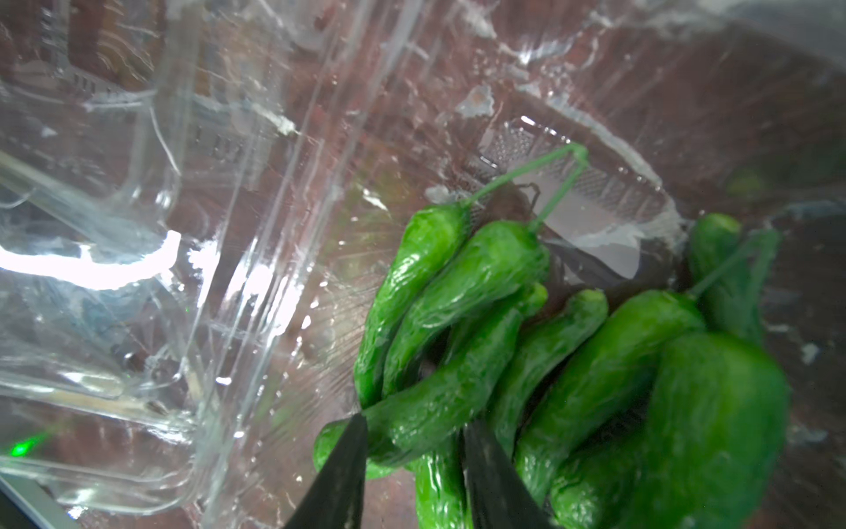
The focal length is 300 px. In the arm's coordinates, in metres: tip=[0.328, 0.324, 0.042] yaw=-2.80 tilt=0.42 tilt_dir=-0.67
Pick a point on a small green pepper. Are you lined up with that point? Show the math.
Small green pepper: at (418, 415)
Spot straight below the gripper: (417, 430)
Offset right in the picture ≈ 0.002 m
Offset up in the picture ≈ 0.009 m
Picture right, in the arm's axes = (cos(yaw), sin(yaw)) = (cos(-2.80), sin(-2.80)) = (-0.942, -0.335)
Picture up, in the arm's axes = (-sin(yaw), cos(yaw)) = (0.335, -0.942)
Move = offset right · picture right + offset up · picture up = 0.002 · (-0.942, -0.335) + 0.009 · (0.335, -0.942) = (0.001, -0.009) m
Goal = tip + move = (0.328, 0.324) + (0.001, -0.009) = (0.329, 0.315) m
Distance to move = √(0.001² + (-0.009)²) = 0.009 m
Lined up (within 0.02 m)? 0.009 < 0.02, so yes
